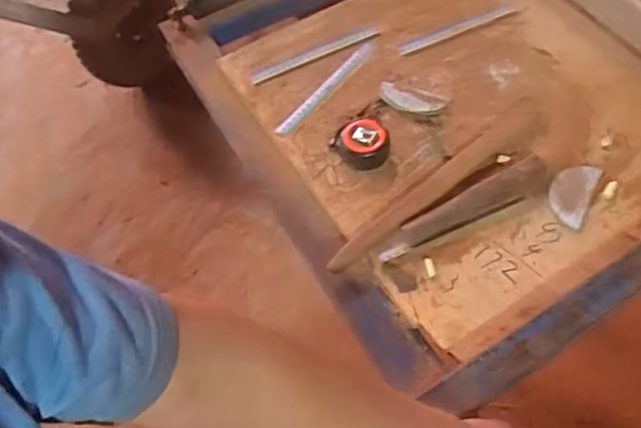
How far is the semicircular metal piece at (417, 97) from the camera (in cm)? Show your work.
Endpoints: (378, 90), (447, 106)
True span ≈ 9.3 cm
Apparent span = sqrt((447 - 378)^2 + (106 - 90)^2) = 71 px
Focal length ≈ 570 px
Distance from the camera = focal length * true span / apparent span = 570 * 9.3 / 71 = 74.7 cm
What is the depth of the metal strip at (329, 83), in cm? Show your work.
Endpoints: (278, 135), (372, 44)
True span ≈ 18.0 cm
Apparent span = sqrt((372 - 278)^2 + (135 - 44)^2) = 131 px
Distance from the camera = focal length * true span / apparent span = 570 * 18.0 / 131 = 78.3 cm
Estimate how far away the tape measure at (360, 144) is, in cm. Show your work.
Endpoints: (330, 144), (389, 144)
True span ≈ 7.3 cm
Apparent span = 389 - 330 = 59 px
Distance from the camera = focal length * true span / apparent span = 570 * 7.3 / 59 = 70.5 cm
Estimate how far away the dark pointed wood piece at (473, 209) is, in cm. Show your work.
Endpoints: (381, 251), (551, 174)
True span ≈ 21.7 cm
Apparent span = sqrt((551 - 381)^2 + (251 - 174)^2) = 187 px
Distance from the camera = focal length * true span / apparent span = 570 * 21.7 / 187 = 66.1 cm
